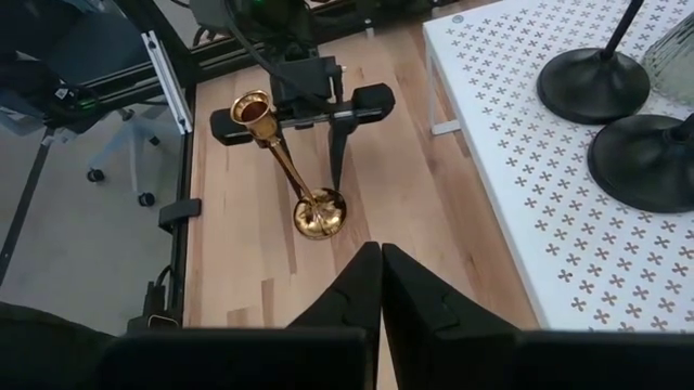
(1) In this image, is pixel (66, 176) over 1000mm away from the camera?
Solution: Yep
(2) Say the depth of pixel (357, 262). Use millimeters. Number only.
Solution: 87
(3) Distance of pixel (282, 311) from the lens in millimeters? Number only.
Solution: 383
